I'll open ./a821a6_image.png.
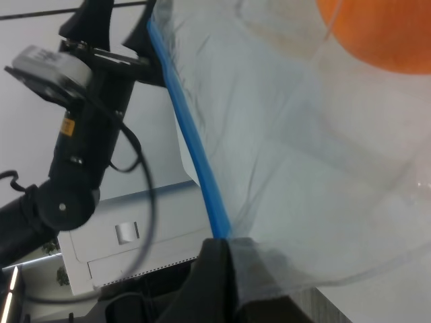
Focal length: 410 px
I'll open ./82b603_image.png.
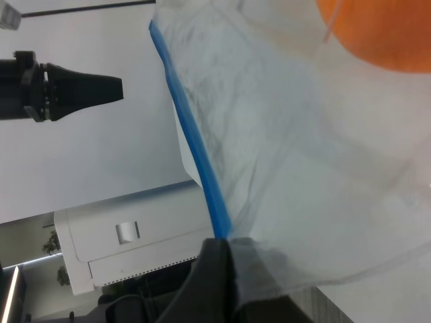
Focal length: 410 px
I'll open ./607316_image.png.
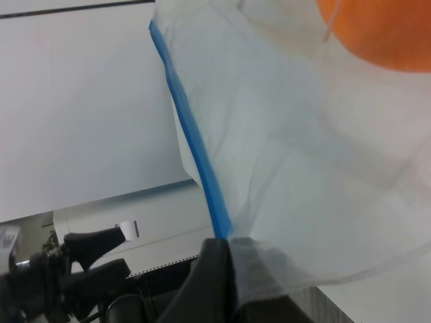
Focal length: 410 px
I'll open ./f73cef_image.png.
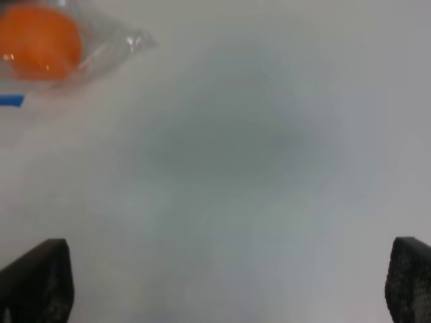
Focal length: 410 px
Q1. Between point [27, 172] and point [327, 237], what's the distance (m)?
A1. 0.289

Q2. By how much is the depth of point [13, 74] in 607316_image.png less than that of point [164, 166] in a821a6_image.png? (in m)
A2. 0.150

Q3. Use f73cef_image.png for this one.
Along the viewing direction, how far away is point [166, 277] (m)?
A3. 0.355

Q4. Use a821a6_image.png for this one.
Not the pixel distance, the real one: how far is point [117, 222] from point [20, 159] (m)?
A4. 0.595

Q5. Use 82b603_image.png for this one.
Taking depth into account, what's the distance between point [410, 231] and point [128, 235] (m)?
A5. 1.195

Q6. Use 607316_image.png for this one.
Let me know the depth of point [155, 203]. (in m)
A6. 1.364

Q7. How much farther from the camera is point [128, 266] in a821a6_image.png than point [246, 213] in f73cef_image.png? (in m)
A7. 1.011

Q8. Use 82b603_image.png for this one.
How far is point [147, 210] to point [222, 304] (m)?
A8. 1.307

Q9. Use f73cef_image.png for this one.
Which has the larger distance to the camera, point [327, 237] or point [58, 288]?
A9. point [327, 237]

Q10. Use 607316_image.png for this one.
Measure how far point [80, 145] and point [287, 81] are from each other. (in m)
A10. 0.554

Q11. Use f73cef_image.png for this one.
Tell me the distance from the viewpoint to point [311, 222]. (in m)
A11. 0.383

